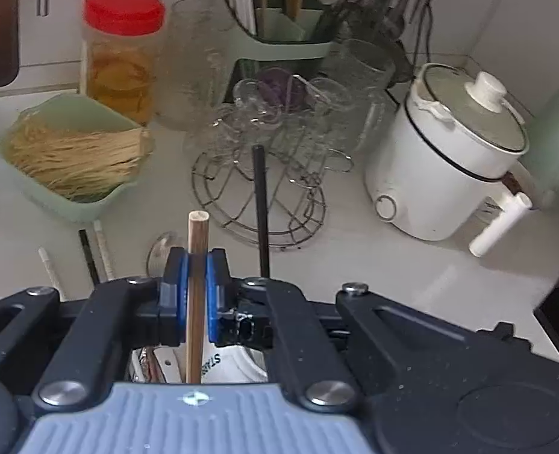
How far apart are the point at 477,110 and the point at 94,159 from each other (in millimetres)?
435

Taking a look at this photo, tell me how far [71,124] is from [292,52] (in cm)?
29.0

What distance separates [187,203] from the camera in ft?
1.644

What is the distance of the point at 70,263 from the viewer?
0.401 meters

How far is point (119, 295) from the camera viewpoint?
0.097 meters

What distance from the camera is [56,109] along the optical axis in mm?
437

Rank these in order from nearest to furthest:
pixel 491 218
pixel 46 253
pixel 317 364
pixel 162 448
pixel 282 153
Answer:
pixel 162 448 < pixel 317 364 < pixel 46 253 < pixel 282 153 < pixel 491 218

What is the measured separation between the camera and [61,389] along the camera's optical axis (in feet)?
0.197

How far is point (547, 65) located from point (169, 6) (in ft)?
3.021

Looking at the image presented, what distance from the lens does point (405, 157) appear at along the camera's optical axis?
0.549 metres

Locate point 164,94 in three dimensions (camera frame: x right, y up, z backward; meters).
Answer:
(-0.146, 0.170, -0.549)

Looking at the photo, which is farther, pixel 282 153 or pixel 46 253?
pixel 282 153

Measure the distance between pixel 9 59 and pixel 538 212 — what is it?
0.912 m

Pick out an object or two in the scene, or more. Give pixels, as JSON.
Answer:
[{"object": "wooden chopstick", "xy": [197, 258]}]

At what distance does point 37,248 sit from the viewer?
1.294ft

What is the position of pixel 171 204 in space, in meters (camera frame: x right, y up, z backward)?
(-0.120, 0.025, -0.493)

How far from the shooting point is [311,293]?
19.31 inches

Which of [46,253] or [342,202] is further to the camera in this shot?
[342,202]
